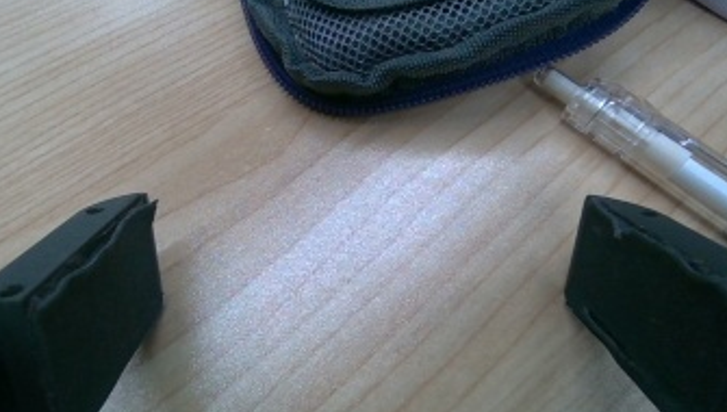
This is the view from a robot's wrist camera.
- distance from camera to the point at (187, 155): 0.111 m
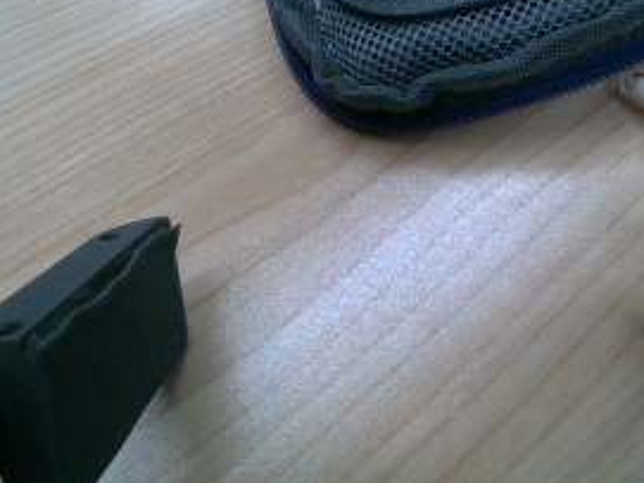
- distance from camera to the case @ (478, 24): 0.102 m
